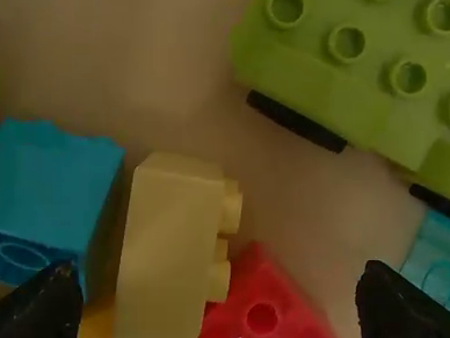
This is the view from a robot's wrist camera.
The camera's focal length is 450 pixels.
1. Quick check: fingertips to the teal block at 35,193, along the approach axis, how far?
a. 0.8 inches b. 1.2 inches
a.
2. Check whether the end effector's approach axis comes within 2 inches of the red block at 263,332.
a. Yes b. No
a.
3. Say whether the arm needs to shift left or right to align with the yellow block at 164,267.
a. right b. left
b.
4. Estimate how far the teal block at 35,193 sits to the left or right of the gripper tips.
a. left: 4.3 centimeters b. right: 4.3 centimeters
a.
